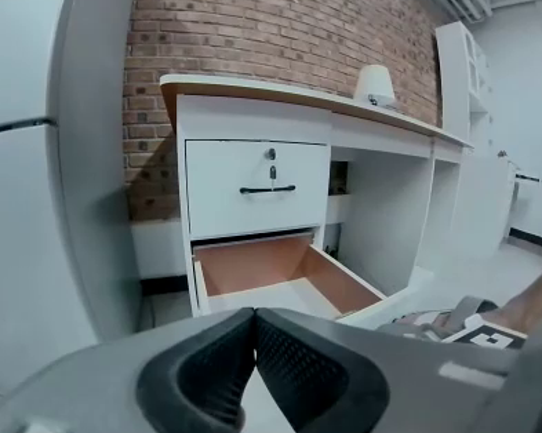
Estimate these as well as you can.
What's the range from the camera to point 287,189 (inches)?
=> 16.0 in or so.
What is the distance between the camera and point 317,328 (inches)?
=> It's about 3.3 in away.
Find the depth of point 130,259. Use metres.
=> It's about 0.711 m away.
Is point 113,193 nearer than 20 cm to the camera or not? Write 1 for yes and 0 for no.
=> 0
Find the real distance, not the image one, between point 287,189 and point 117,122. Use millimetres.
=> It comes to 653 mm.
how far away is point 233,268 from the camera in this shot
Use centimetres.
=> Close to 47.0 cm.
